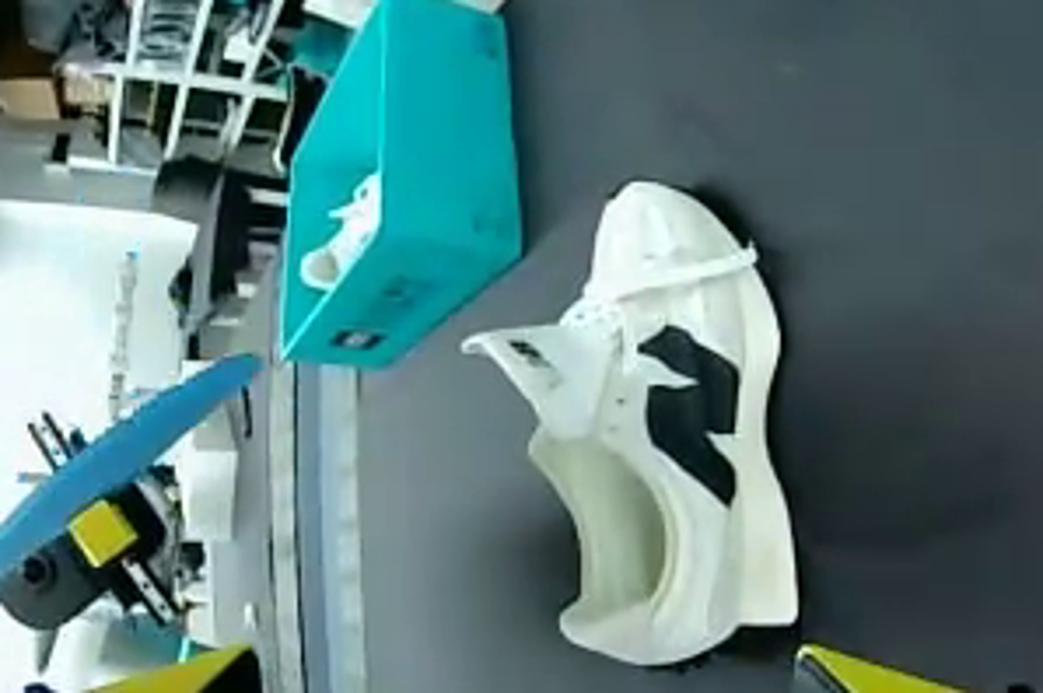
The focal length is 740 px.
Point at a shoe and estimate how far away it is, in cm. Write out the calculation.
Pixel: (652, 379)
Opposite edges: (537, 464), (772, 382)
Size in pixels = √((772 − 537)² + (464 − 382)²) = 249 px
Actual size ≈ 13.9 cm
Distance = focal length × actual size / size in pixels = 740 × 13.9 / 249 = 41.3 cm
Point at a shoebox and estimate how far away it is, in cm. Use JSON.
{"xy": [418, 110], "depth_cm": 63.5}
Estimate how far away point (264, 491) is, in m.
1.641
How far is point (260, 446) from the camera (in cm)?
171.1
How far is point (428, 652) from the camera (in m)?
0.786
